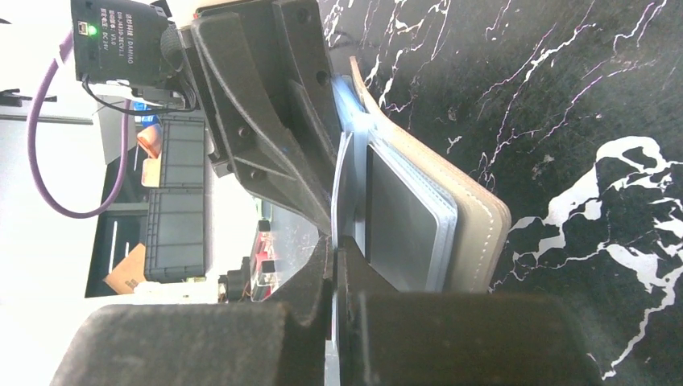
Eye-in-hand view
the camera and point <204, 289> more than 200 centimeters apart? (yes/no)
No.

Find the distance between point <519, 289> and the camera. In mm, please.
Depth: 167 millimeters.

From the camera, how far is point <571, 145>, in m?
The camera is 0.143 meters from point <571, 145>.

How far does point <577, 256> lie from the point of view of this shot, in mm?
Estimated at 140 millimeters.

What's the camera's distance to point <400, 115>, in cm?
The camera is 27.2 centimeters from point <400, 115>.

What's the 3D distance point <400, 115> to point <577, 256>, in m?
They're about 0.166 meters apart.

